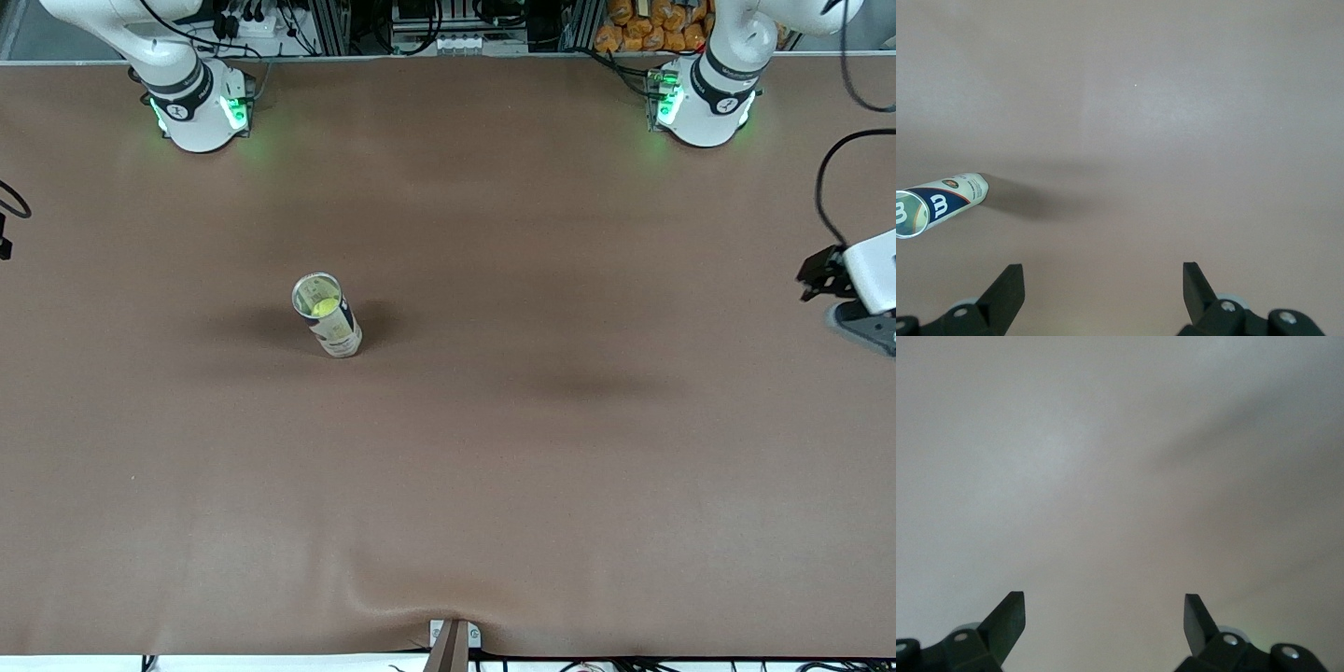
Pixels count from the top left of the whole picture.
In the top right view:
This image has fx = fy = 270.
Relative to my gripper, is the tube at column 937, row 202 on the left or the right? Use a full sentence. With respect to the fingers, the tube at column 937, row 202 is located on the left.
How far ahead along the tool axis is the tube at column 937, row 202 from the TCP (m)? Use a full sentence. The remaining forward travel before the fingers are even with the tube at column 937, row 202 is 0.275 m.
